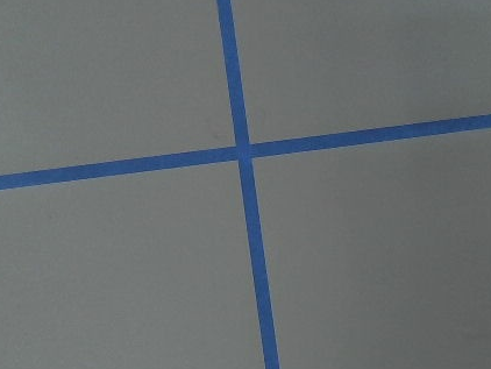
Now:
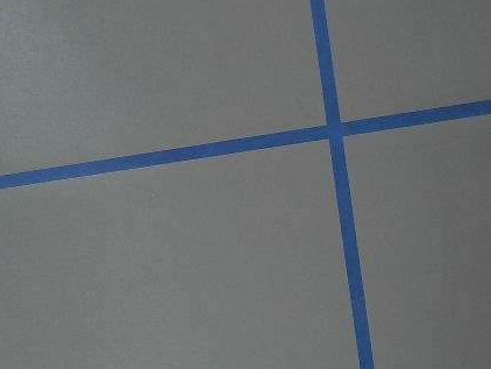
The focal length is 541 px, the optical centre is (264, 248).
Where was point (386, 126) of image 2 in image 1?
[295, 148]
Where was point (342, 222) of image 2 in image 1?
[251, 245]
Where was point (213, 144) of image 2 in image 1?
[118, 162]
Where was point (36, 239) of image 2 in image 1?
out of view
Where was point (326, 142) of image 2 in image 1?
[235, 163]
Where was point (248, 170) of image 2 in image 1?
[154, 190]
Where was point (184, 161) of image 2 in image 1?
[86, 179]
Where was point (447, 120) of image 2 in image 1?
[353, 145]
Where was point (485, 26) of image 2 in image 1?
[390, 54]
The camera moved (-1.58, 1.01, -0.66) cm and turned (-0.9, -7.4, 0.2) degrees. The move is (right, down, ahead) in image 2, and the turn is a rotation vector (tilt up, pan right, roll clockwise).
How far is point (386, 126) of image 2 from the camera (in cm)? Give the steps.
Match in image 1: (295, 148)
Lens distortion: small
With the camera's turn undone = (295, 148) rotated by (0.9, 7.4, -0.2) degrees = (366, 137)
Parallax in x = 366 - 386 = -20 px
Pixels from centre = 366 - 264 = 102 px
Depth = (focal length * move right - pixels from centre * move ahead) / parallax = (541 * (-1.58) - 102 * (-0.66)) / (-20) = (-854.78 - (-67.32)) / (-20) = -787.46 / (-20) = 39.4 cm
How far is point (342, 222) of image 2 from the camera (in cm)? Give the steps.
Match in image 1: (251, 245)
Lens distortion: small
With the camera's turn undone = (251, 245) rotated by (0.9, 7.4, -0.2) degrees = (321, 236)
Parallax in x = 321 - 342 = -21 px
Pixels from centre = 321 - 264 = 57 px
Depth = (focal length * move right - pixels from centre * move ahead) / parallax = (541 * (-1.58) - 57 * (-0.66)) / (-21) = (-854.78 - (-37.62)) / (-21) = -817.16 / (-21) = 38.9 cm
